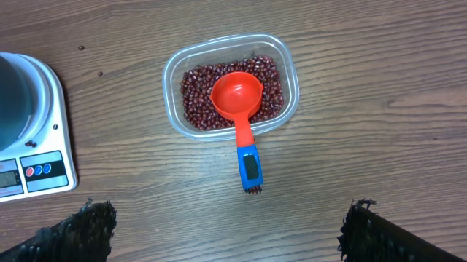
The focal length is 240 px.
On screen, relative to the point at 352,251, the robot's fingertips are higher.
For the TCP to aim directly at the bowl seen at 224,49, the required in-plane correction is 0.4 inches left and 1.6 inches up.
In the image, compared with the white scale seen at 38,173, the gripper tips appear lower.
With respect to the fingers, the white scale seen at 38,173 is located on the left.
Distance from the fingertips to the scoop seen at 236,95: 9.3 inches.
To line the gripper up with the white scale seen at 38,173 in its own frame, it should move 11.6 inches left and 5.4 inches down.
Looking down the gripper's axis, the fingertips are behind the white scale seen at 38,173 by 8.7 inches.
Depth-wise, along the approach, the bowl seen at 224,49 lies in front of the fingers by 9.3 inches.
